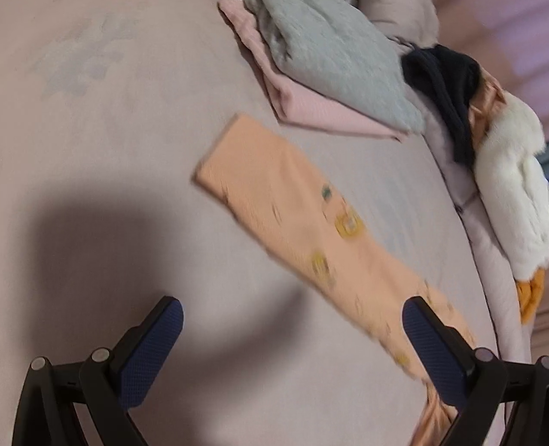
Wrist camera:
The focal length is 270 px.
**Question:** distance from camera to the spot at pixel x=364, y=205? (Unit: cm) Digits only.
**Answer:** 24.4

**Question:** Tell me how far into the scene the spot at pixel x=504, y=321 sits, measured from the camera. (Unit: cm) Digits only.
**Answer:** 44.0

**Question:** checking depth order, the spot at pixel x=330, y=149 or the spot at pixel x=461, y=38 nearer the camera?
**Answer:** spot at pixel x=330, y=149

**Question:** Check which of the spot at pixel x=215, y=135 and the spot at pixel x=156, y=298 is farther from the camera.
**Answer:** spot at pixel x=215, y=135

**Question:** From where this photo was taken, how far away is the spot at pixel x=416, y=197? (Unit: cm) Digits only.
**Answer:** 33.3

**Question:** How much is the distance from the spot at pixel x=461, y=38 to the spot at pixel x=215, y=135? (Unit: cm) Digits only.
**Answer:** 132.5

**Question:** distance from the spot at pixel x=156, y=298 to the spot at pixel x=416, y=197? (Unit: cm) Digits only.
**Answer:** 34.5

